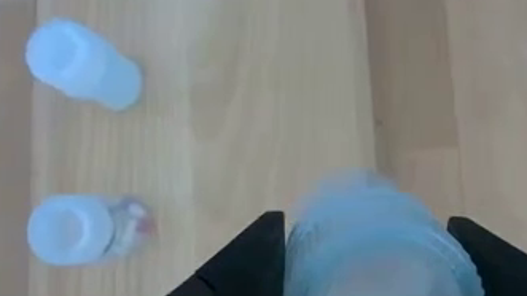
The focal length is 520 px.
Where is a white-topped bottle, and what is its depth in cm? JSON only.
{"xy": [77, 62], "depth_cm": 24.0}
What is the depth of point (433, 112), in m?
0.332
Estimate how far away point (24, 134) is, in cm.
34.3
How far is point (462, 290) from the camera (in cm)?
8.1
